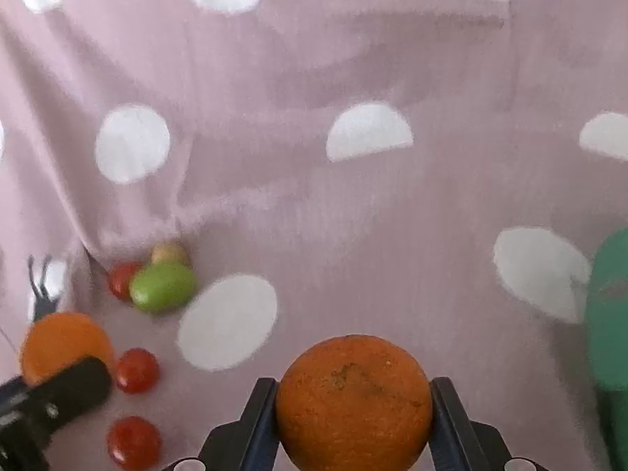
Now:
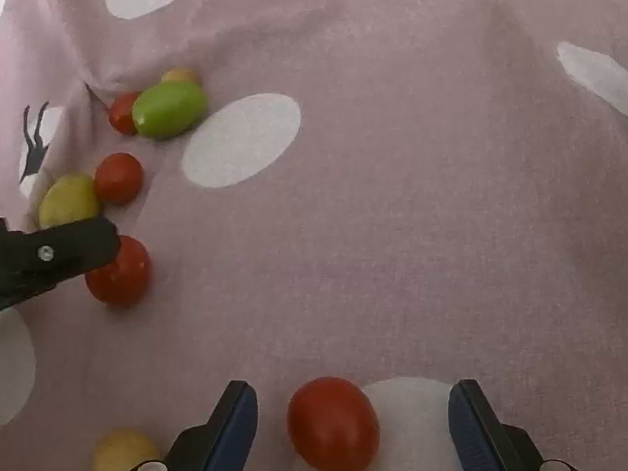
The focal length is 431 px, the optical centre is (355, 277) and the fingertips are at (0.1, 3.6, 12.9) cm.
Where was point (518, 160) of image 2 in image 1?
[457, 354]
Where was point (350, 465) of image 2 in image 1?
out of view
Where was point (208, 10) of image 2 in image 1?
[191, 180]
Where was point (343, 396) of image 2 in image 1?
out of view
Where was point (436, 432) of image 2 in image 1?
out of view
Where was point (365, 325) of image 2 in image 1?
out of view
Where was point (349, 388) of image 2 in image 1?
out of view
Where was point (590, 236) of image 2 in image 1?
[510, 428]
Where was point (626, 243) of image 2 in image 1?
[539, 437]
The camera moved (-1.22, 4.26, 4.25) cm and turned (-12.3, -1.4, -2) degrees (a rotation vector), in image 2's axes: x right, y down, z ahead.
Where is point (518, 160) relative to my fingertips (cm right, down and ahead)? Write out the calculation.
In image 1: (457, 354)
Lens distortion: too large to triangulate
Estimated depth ~ 16.0 cm
Right of the camera ~ 6.5 cm
Down from the camera ~ -4.7 cm
From the fingertips = (right, down, depth) - fingertips = (6.5, -4.7, 16.0) - (0.1, 3.6, 12.9) = (6.4, -8.3, 3.1) cm
Is that point where the fingertips would close? no
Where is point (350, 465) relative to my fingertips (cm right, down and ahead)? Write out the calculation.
In image 1: out of view, so can't triangulate
Estimated depth ~ 10.9 cm
Right of the camera ~ -0.1 cm
Down from the camera ~ 5.1 cm
From the fingertips = (right, down, depth) - fingertips = (-0.1, 5.1, 10.9) - (0.1, 3.6, 12.9) = (-0.2, 1.5, -2.0) cm
Is that point where the fingertips would close? yes
